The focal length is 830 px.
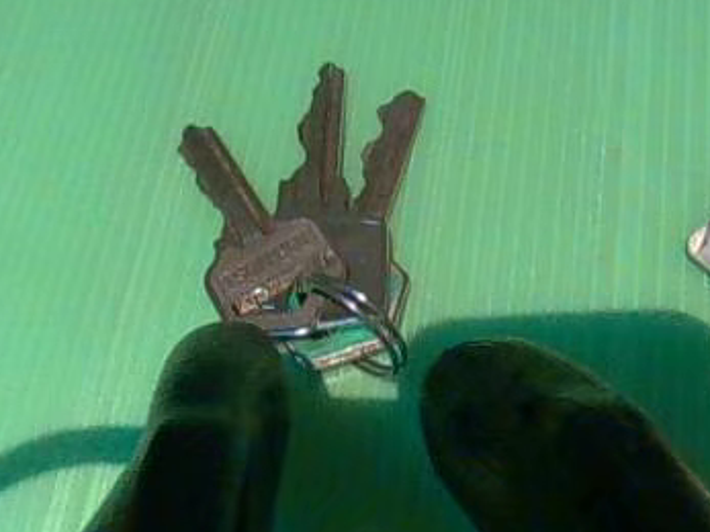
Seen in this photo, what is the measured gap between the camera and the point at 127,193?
136 mm

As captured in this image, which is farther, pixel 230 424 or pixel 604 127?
pixel 604 127

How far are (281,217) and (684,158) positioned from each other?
61 mm

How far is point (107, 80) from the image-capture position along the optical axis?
14.7 cm

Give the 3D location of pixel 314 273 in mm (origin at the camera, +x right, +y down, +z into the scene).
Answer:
(-6, 1, 120)

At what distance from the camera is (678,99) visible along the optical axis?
0.430ft

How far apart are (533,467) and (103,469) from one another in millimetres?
62

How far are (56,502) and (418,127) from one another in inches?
3.12

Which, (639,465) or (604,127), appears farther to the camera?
(604,127)

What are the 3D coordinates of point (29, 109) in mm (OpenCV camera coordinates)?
(-58, -28, 146)

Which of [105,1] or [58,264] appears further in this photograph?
[105,1]

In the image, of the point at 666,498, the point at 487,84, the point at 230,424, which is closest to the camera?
the point at 666,498

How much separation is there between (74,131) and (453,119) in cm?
6.5

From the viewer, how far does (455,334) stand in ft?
0.383

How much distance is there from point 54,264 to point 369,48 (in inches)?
2.51

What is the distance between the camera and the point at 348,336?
118 millimetres

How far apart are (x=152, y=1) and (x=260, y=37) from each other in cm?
2.4

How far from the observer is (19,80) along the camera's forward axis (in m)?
0.150

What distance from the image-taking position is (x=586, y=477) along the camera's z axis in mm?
77

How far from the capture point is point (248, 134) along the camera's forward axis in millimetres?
138

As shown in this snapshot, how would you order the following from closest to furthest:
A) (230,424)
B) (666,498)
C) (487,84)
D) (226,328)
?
(666,498)
(230,424)
(226,328)
(487,84)

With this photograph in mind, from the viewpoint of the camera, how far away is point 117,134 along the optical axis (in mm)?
141

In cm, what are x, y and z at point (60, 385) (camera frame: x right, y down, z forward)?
(-4.5, 1.8, 12.2)
